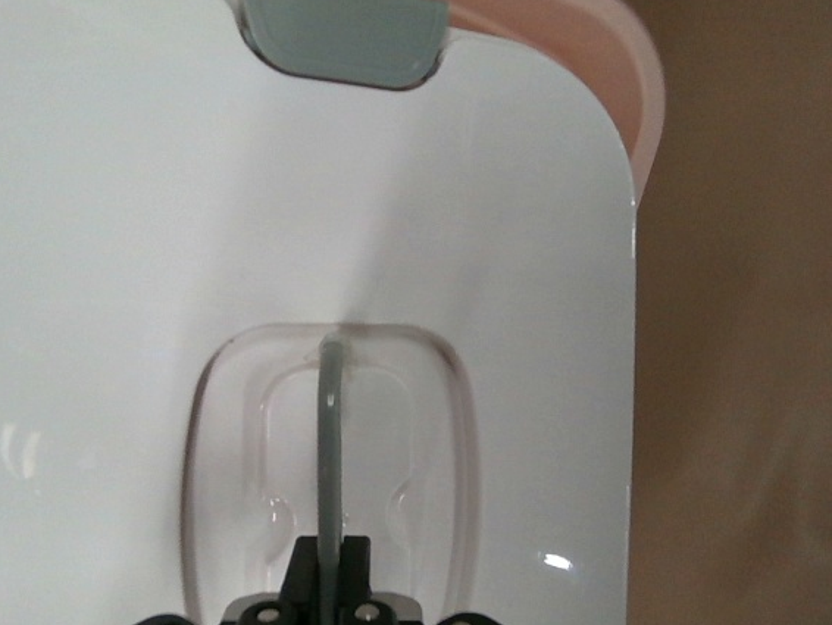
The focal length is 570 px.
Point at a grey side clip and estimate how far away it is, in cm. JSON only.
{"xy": [343, 38], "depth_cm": 19.5}
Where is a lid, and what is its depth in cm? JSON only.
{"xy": [113, 259], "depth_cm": 19.0}
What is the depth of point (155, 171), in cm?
18.9
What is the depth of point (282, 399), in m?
0.207
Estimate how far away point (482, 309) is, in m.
0.216
